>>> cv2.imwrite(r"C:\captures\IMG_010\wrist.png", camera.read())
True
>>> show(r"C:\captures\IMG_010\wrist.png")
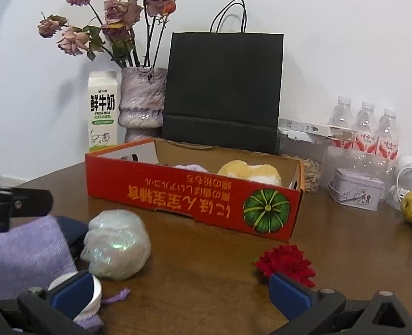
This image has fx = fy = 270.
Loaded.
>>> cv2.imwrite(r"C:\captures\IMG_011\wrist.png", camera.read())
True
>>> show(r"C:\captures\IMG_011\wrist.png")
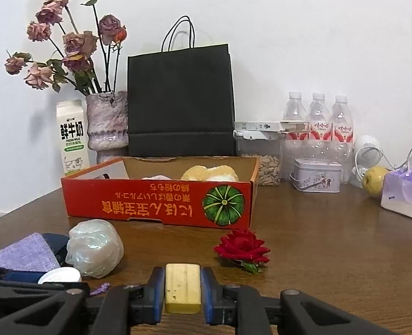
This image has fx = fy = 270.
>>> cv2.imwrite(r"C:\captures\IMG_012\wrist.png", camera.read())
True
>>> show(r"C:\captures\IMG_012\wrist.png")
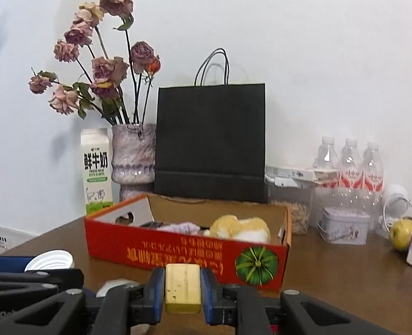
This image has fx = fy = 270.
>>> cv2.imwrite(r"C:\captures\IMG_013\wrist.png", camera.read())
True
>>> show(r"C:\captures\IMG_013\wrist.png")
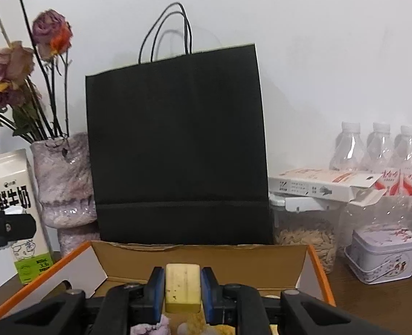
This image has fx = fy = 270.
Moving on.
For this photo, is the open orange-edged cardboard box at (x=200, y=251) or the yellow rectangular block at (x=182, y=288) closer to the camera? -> the yellow rectangular block
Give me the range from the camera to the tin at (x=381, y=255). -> 30.7 cm
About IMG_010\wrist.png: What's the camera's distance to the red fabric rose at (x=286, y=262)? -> 22.4 cm
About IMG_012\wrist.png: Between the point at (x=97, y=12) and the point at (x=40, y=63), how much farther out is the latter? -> 29.5 cm
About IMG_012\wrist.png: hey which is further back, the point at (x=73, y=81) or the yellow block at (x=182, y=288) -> the point at (x=73, y=81)
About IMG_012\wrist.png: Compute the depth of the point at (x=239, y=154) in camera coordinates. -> 57.7 cm
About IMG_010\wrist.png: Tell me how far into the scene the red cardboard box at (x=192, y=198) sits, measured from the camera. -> 35.5 cm
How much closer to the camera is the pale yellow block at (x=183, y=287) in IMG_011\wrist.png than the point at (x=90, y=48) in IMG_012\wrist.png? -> 66.5 cm
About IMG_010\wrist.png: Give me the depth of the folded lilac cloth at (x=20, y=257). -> 17.9 cm
